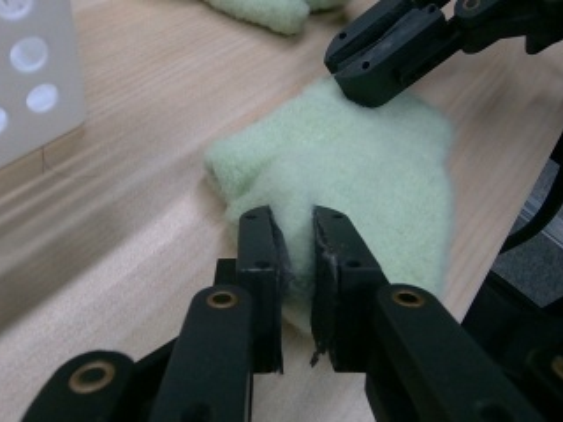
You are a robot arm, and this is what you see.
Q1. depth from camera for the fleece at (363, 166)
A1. It's about 12.1 cm away.

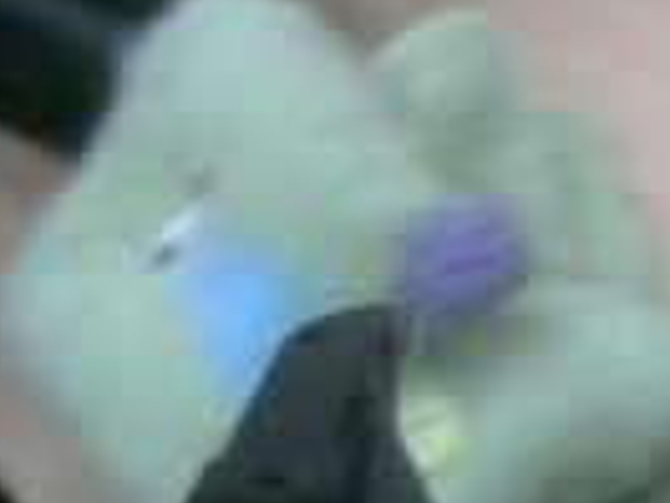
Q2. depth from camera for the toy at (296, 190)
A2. It's about 14.8 cm away.

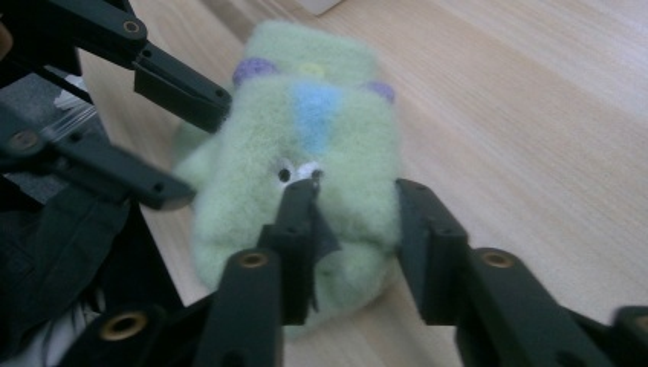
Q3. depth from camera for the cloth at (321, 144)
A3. It's about 11.8 cm away.

